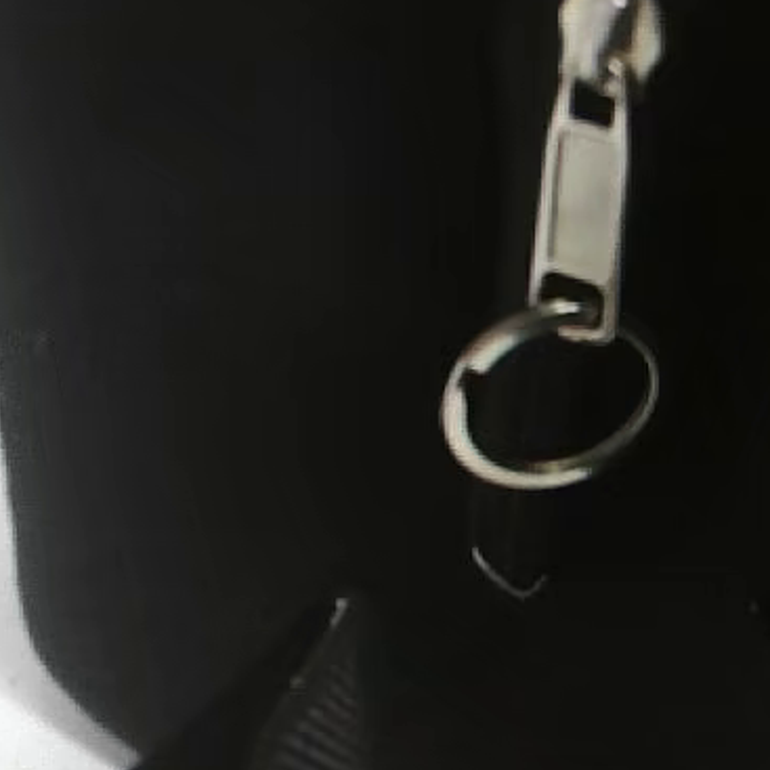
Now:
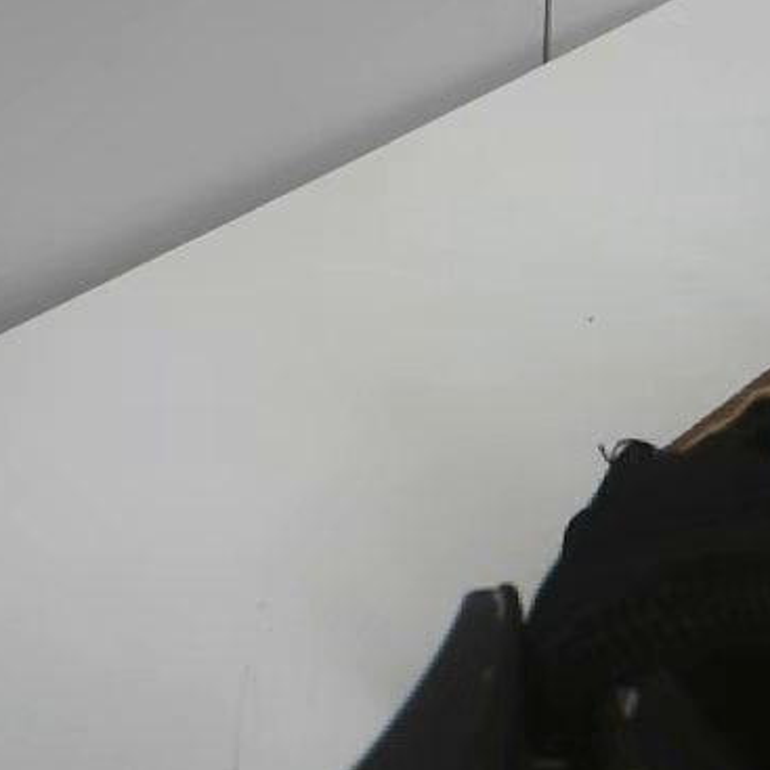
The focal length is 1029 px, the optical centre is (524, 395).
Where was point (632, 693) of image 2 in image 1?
on the gripper
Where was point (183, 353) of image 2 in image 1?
out of view
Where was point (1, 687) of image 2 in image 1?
out of view
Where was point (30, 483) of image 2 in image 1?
out of view
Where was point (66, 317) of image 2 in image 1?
out of view
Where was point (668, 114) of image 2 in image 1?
out of view
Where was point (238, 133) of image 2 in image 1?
out of view
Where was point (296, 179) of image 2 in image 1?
out of view
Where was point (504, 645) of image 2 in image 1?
on the gripper
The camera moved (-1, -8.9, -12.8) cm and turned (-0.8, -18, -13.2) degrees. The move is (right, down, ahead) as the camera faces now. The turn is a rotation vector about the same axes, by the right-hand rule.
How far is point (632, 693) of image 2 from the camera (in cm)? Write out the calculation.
Match in image 1: it moves with the camera, so can't triangulate
Depth ≈ 9.3 cm
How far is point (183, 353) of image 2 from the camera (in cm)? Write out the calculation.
Match in image 1: out of view, so can't triangulate
Depth ≈ 43.9 cm
